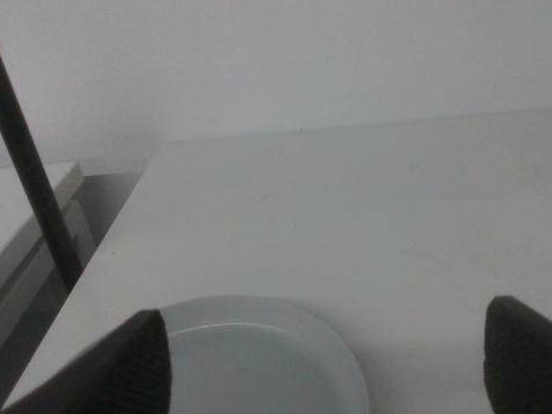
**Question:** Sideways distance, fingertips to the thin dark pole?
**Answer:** left 218 millimeters

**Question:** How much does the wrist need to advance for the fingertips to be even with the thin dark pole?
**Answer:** approximately 275 millimeters

